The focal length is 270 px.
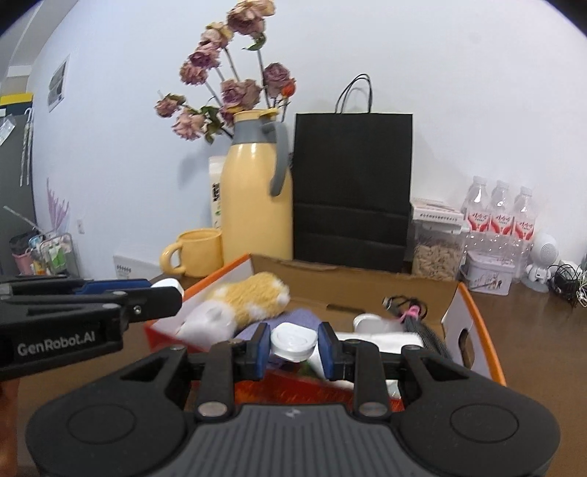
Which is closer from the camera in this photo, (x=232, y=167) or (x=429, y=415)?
(x=429, y=415)

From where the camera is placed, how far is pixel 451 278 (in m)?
0.479

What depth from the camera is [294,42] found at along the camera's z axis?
53.9 cm

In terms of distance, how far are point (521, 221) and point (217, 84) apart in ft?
2.889

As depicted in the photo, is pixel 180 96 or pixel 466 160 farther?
pixel 180 96

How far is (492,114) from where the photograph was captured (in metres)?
0.431

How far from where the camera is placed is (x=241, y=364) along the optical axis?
9.1cm

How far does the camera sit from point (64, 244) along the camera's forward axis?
123.1 centimetres

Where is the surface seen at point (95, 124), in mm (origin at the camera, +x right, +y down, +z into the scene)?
(-951, -669, 915)

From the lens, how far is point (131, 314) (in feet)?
0.306

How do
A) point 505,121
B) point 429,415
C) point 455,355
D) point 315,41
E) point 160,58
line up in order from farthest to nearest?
1. point 160,58
2. point 315,41
3. point 505,121
4. point 455,355
5. point 429,415

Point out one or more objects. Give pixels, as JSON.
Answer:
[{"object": "flatter white cap", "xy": [293, 342]}, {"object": "pink tie", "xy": [409, 310]}]

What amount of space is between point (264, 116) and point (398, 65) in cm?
36.6

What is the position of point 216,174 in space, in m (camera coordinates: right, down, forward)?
(-0.169, -0.195, 0.554)

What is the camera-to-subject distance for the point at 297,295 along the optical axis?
428 millimetres

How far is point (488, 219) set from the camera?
482 millimetres

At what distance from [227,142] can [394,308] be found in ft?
2.184

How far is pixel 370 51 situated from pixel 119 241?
3.999 ft
